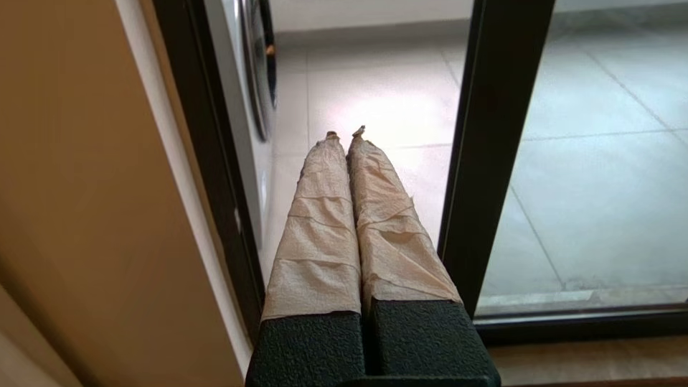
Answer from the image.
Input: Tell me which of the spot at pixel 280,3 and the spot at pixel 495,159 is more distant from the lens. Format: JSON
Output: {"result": "spot at pixel 280,3"}
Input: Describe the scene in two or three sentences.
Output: The view looks down past two dark gripper fingers wrapped in beige tape toward a dark-framed glass door. Beyond the opening is a pale tiled floor with a bright patch of light, and a white appliance with a round door stands on the left. A brown surface fills the left side of the photo.
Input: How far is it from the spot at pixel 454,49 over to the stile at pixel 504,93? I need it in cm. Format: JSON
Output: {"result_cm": 159.7}
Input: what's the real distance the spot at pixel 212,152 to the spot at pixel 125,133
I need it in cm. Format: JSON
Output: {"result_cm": 14.2}
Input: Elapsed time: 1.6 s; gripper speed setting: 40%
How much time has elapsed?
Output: 1.6 seconds
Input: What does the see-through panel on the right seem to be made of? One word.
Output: Glass
